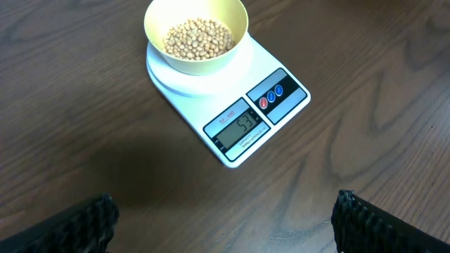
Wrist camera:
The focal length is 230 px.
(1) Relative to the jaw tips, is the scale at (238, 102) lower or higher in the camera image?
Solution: Higher.
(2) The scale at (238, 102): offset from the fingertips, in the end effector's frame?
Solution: Right by 1.4 cm, down by 2.8 cm and forward by 20.2 cm.
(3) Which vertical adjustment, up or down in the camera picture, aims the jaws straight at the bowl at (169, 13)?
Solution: Up.
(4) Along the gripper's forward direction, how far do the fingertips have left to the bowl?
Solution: Around 24.8 cm.
